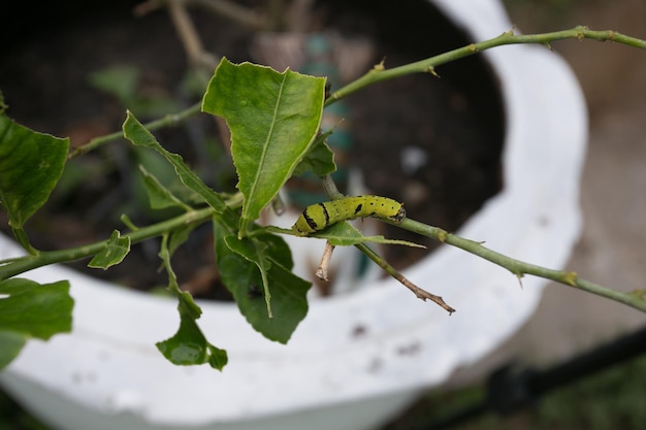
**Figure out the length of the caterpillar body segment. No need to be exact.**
0.04 m

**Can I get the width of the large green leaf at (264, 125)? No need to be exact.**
0.04 m

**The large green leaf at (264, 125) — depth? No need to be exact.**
0.36 m

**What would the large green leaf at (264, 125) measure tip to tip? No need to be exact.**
0.06 m

